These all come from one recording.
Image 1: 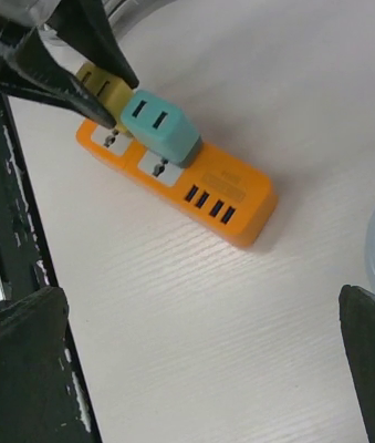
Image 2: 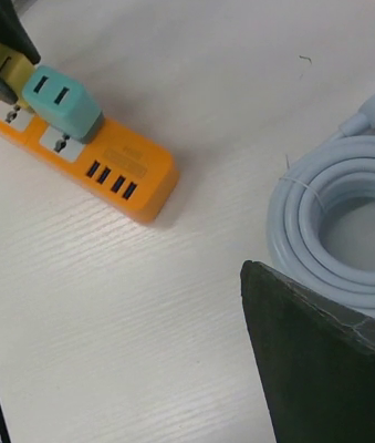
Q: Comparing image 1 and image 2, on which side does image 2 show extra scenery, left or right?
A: right
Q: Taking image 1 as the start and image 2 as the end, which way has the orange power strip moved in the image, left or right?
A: left
